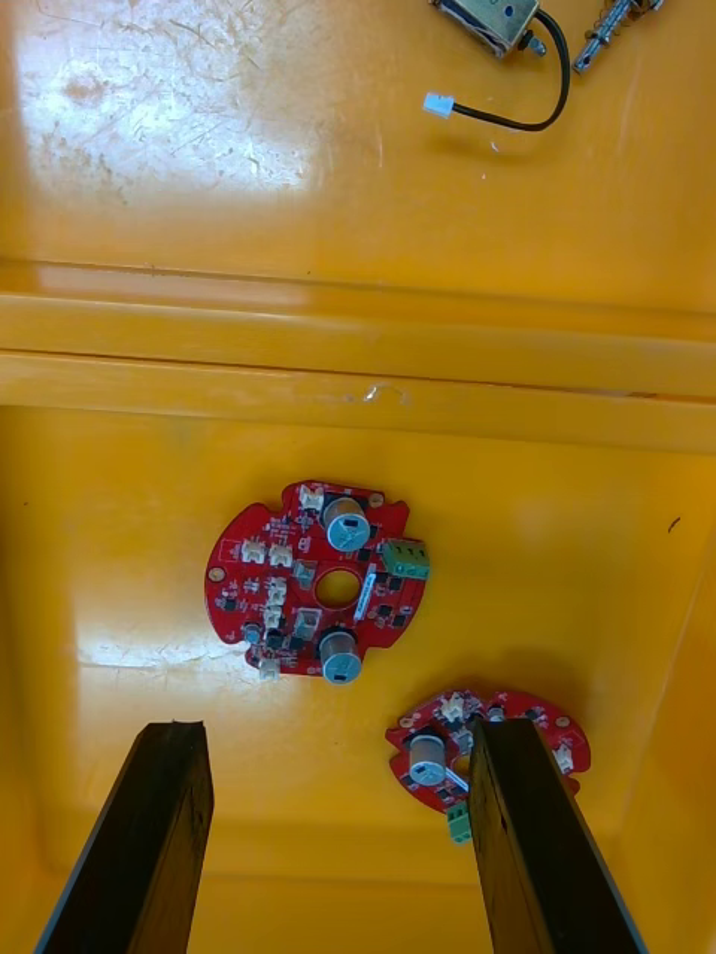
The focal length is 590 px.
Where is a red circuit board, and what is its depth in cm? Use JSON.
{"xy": [276, 594], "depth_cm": 23.7}
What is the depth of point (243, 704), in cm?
27.3
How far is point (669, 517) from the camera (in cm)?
24.2
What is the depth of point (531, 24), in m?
0.185
